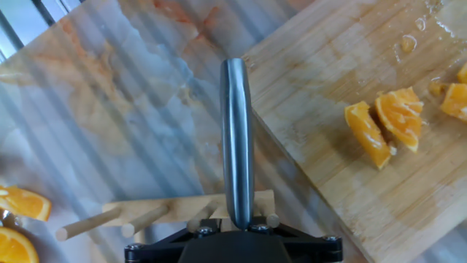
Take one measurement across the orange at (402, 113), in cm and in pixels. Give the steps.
Real span ≈ 4.3 cm
Edges: (388, 93), (419, 136)
Span in pixels = √((419 - 388)² + (136 - 93)²) = 53 px
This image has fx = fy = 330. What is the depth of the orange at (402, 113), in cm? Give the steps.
Depth = focal length · real span / span in pixels = 330 · 4.3 / 53 = 26.8 cm
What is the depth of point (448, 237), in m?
0.297
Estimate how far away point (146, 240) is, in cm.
30.5
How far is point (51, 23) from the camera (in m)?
0.330
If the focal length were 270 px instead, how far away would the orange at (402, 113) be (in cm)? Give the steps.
Depth = focal length · real span / span in pixels = 270 · 4.3 / 53 = 21.9 cm
